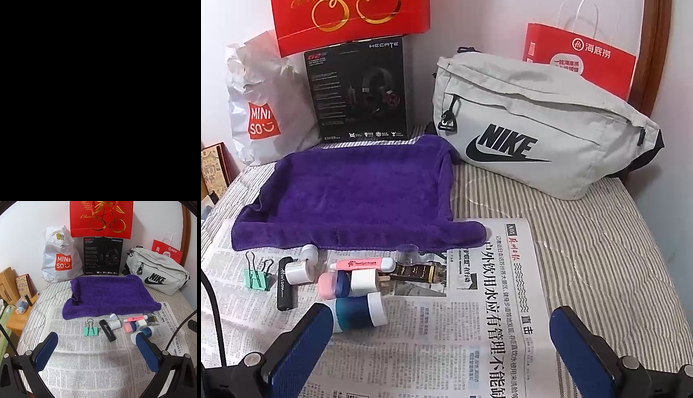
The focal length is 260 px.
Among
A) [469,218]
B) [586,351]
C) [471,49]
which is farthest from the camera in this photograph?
[471,49]

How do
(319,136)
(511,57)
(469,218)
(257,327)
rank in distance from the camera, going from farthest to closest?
(319,136) > (511,57) > (469,218) > (257,327)

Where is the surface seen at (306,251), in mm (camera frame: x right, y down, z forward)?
(-183, 64, 289)

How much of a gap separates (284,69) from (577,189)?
610mm

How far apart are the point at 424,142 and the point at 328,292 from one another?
0.312 metres

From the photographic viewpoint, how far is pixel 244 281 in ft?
0.874

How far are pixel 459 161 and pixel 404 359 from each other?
0.350 meters

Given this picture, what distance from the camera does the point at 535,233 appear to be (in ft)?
1.136

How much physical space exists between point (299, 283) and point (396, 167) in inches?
10.40

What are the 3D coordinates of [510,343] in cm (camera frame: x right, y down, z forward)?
(6.6, 14.5, 22.3)

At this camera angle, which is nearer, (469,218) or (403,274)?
(403,274)

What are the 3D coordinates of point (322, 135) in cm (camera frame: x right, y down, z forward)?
(-28.9, -15.9, 53.8)

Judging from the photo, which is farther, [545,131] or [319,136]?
[319,136]

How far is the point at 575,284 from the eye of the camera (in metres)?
0.281

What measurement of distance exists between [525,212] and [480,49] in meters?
0.376

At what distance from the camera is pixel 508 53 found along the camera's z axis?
0.495m

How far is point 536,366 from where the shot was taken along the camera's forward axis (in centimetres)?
20.3

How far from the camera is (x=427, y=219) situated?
1.171ft

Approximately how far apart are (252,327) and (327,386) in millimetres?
130

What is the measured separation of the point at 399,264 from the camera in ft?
0.965

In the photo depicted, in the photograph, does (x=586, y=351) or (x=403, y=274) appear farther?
(x=403, y=274)

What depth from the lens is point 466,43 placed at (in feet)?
1.596

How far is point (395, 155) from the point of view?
1.501 feet
